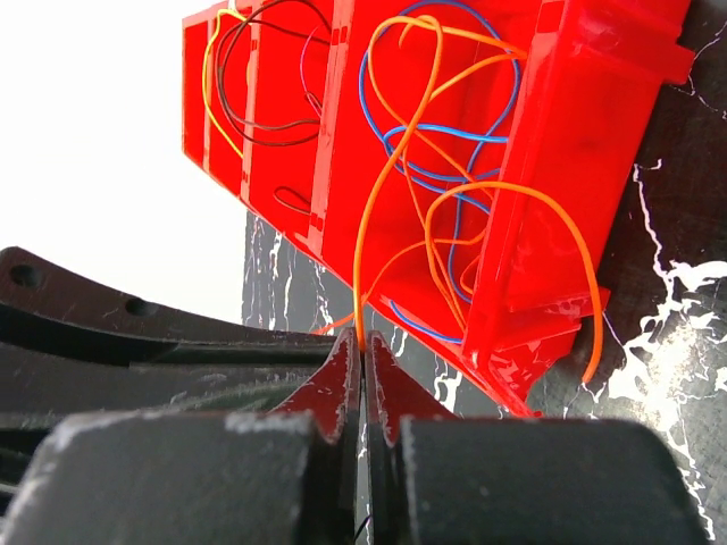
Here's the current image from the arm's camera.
The distance from the camera to point <376, 318> is 0.337 m.
Seen from the camera, point <244, 67> lies at a depth of 0.401 m.
The distance between the camera and point <402, 19> comes out to 0.190 m.
Point <648, 147> lies at roughly 0.169 m from the camera.
Comparing point <676, 179> with point <593, 69>, the nearer to the camera is point <593, 69>.
From the viewpoint of this photo, point <557, 89> is 0.120 m away.
Straight-line distance, point <648, 147> to point <244, 67>: 0.348 m.
